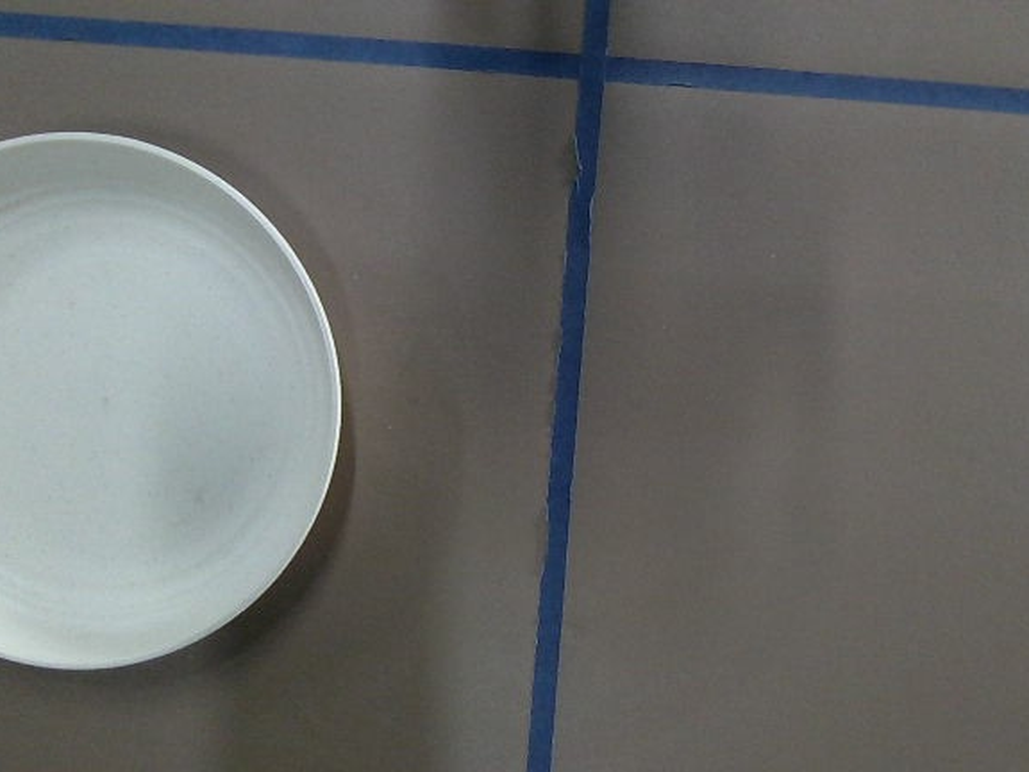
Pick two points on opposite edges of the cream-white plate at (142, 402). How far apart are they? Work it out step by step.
True size: about 19.5 cm
Opposite edges: (167, 151), (167, 654)
Size in pixels = 654 - 151 = 503 px
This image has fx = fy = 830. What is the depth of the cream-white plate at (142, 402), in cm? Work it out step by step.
Depth = focal length * true size / size in pixels = 830 * 19.5 / 503 = 32.2 cm
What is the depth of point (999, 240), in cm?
33.5
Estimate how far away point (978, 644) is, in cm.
34.3
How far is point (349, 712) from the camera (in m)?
0.345
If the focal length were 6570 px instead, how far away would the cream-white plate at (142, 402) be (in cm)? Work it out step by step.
Depth = focal length * true size / size in pixels = 6570 * 19.5 / 503 = 254.7 cm
